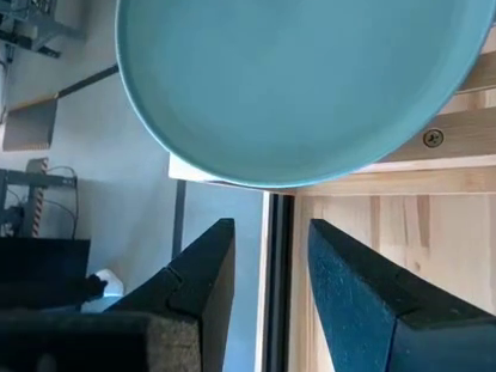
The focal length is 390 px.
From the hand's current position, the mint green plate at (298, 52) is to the right.
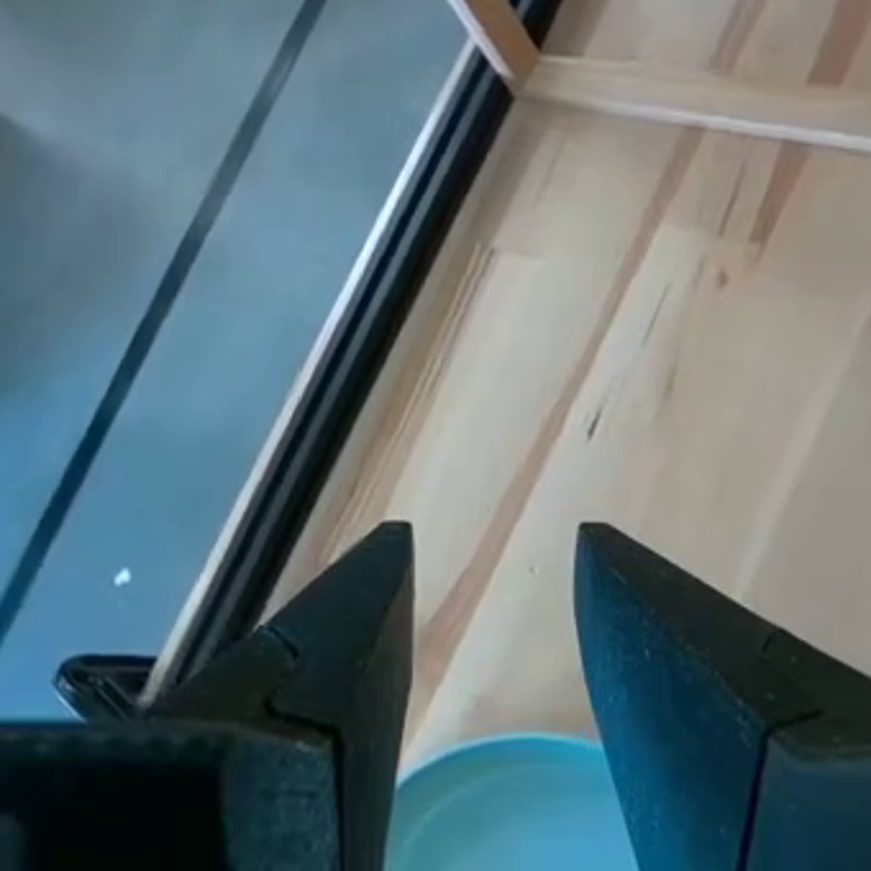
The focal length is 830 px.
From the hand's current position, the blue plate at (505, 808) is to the right.
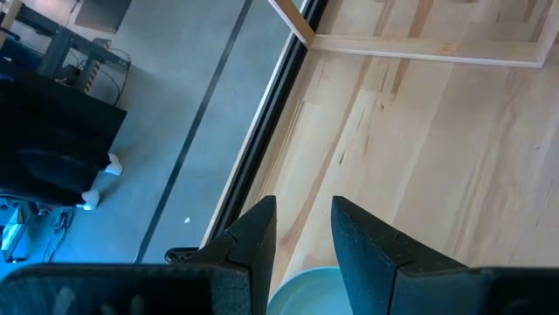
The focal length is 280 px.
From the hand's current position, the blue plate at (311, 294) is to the right.
